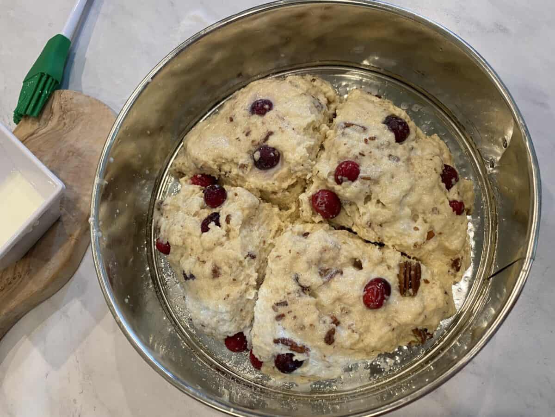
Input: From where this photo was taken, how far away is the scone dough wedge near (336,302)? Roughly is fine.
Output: 33 cm
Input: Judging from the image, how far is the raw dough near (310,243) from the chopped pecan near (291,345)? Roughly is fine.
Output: 6 cm
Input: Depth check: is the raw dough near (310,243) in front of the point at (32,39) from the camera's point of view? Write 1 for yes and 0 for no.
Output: 1
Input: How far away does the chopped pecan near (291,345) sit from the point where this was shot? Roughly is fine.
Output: 33 cm
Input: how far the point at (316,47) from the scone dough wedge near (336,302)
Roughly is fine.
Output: 16 cm
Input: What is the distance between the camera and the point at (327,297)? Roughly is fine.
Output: 33 cm
